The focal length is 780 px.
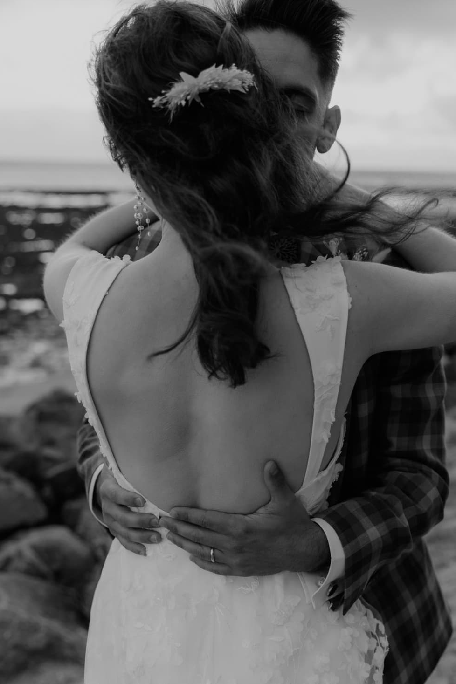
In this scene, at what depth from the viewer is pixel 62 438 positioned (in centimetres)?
624

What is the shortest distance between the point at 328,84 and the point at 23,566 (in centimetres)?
314

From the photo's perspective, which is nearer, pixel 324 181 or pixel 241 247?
pixel 241 247

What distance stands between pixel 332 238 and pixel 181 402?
432 millimetres

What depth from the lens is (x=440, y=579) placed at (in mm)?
4427

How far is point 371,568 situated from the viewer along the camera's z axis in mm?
1592

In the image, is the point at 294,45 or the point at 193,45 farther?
the point at 294,45

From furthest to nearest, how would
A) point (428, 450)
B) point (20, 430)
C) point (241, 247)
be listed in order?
point (20, 430) → point (428, 450) → point (241, 247)

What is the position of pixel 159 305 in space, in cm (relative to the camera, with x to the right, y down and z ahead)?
(-12, -6, 137)

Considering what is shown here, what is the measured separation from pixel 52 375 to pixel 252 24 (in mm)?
7420

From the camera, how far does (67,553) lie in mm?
4391

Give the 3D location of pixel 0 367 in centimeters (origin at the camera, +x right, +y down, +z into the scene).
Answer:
(-270, 31, 933)

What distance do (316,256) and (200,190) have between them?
41 centimetres

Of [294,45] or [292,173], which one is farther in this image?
[294,45]

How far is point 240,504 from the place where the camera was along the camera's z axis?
1490mm

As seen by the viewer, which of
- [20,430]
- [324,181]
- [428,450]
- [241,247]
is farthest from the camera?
[20,430]

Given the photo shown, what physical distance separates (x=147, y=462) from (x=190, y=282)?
0.38 meters

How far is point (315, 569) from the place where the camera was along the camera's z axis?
156 cm

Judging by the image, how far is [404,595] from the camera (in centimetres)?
188

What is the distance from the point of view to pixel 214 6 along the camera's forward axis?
183 centimetres

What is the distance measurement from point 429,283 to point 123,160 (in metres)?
0.62

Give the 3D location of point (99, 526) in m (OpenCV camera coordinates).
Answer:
(-0.79, 1.14, 4.78)

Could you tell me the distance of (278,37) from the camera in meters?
2.03
